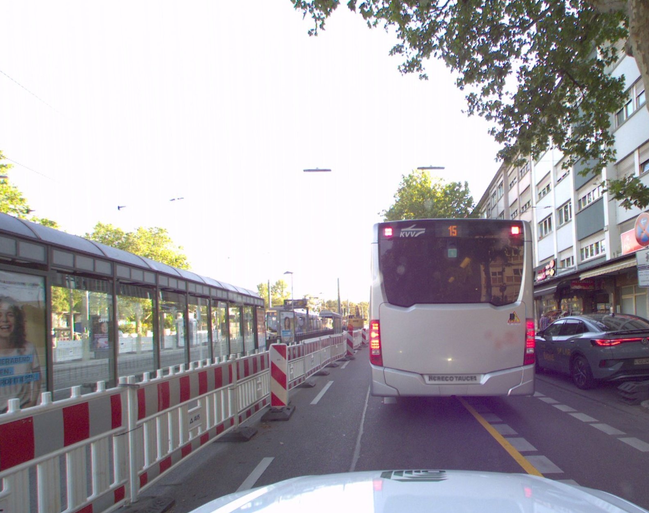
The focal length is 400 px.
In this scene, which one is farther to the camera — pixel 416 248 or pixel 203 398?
pixel 416 248

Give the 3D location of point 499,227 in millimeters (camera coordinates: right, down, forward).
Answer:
(2614, -456, 5664)

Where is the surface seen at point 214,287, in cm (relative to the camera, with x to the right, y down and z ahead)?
(-295, 91, 1215)

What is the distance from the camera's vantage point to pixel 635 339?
6540 millimetres

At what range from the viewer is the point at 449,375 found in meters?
5.47

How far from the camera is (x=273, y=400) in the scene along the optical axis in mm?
6724

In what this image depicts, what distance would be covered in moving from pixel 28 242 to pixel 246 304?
1144 cm

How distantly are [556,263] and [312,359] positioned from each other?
20.1 meters

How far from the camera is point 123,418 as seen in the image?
11.0 ft

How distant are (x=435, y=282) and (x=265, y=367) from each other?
3.28 meters

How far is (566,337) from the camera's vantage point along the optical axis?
8.16m

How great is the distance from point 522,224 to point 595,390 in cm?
428

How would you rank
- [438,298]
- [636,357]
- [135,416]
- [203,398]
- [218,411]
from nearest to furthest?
[135,416], [203,398], [218,411], [438,298], [636,357]

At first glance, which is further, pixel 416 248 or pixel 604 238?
pixel 604 238

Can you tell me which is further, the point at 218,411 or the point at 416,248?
the point at 416,248

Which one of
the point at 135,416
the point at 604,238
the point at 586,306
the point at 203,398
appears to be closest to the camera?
the point at 135,416

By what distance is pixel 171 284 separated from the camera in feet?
32.3

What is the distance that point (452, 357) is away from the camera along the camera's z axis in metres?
5.51

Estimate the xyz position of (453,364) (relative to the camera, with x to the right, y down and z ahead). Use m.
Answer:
(1.92, 1.55, 5.52)

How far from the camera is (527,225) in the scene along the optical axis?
5536 mm

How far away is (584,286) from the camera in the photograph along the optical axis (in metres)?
17.7

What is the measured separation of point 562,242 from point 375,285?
22143mm

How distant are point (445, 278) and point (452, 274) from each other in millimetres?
117
